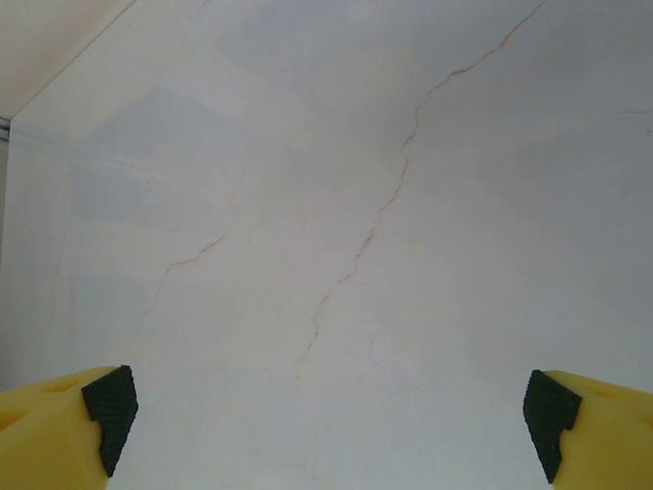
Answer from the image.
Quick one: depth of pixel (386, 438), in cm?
Approx. 20.4 centimetres
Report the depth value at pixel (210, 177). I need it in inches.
Approx. 12.2 inches
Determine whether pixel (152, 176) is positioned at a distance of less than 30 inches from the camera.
Yes
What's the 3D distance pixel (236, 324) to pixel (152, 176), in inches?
Approx. 6.7 inches
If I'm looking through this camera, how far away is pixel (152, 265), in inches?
Approx. 13.5 inches
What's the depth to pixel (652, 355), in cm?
Approx. 14.7 centimetres
